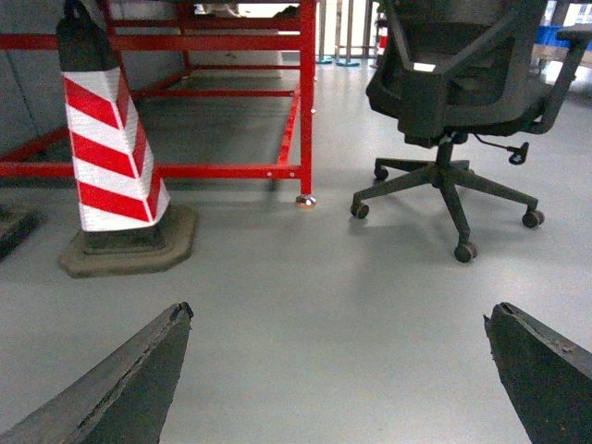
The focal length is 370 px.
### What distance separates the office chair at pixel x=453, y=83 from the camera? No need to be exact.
40 inches from the camera.

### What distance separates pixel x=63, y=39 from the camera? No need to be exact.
34 inches from the camera.

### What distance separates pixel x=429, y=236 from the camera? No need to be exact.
48 inches from the camera.

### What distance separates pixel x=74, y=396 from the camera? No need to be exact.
3 inches from the camera.

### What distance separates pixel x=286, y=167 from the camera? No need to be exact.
52 inches from the camera.

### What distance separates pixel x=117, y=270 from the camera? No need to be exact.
41 inches from the camera.

